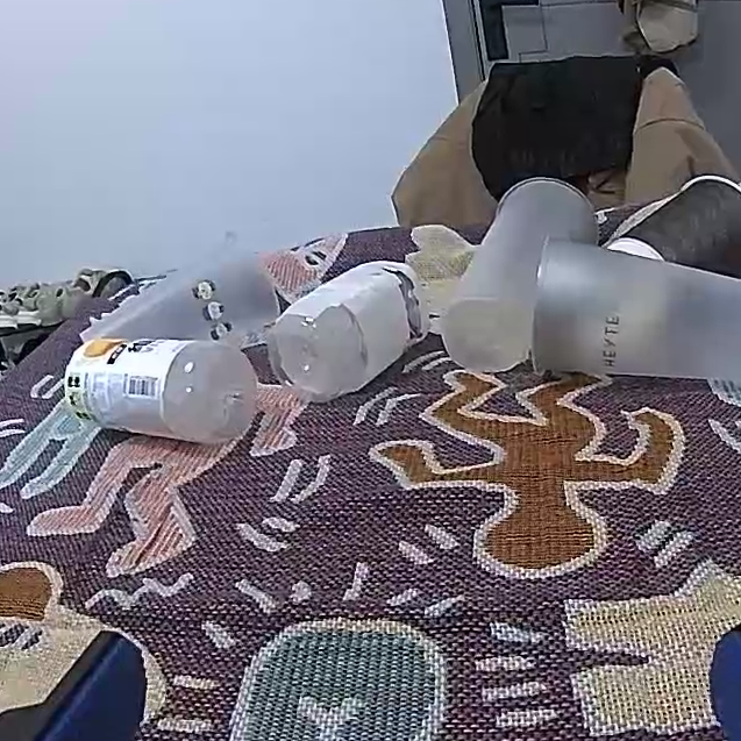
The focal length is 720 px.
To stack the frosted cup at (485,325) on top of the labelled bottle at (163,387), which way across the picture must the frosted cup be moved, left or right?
Left.
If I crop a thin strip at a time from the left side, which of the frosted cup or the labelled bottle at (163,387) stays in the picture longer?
The frosted cup.
